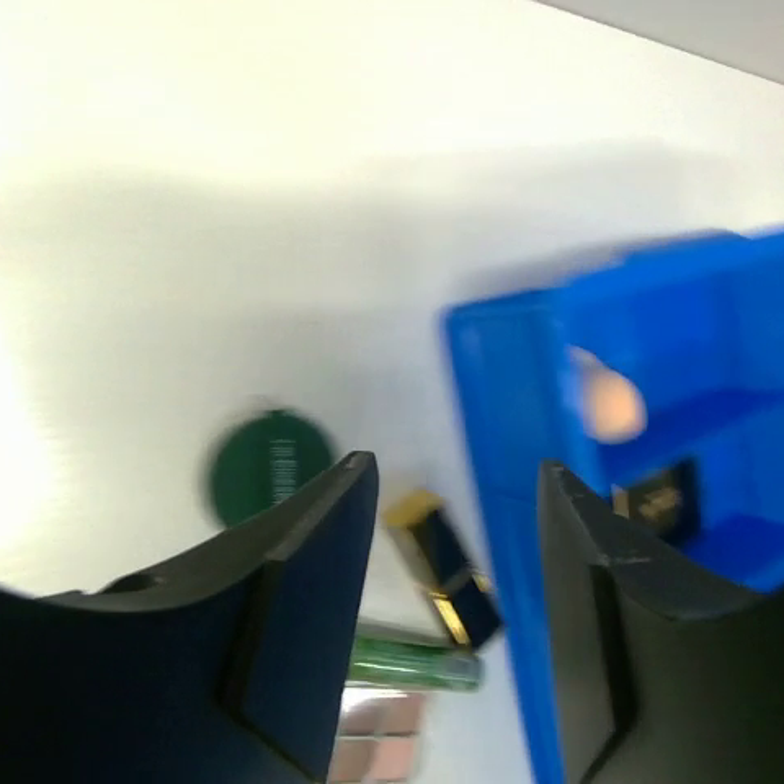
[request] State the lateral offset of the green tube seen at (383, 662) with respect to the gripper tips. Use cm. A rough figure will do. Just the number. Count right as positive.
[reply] -3
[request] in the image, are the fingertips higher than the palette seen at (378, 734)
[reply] yes
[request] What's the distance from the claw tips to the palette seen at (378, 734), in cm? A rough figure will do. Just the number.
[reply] 18
